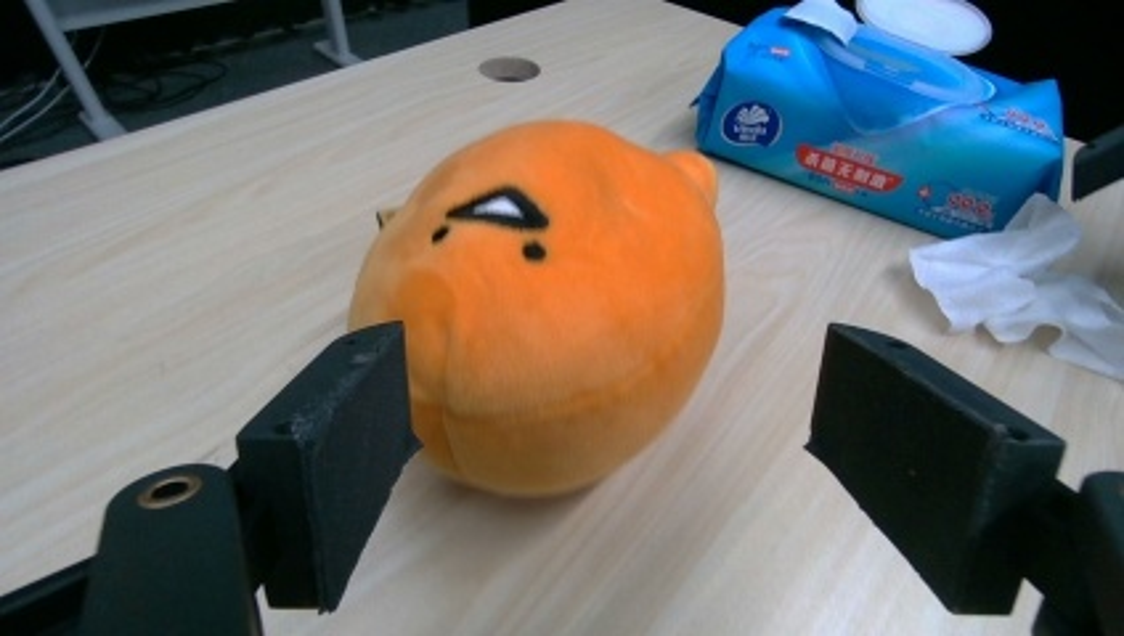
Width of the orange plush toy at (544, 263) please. 10.8 cm
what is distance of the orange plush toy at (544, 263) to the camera 14.8 cm
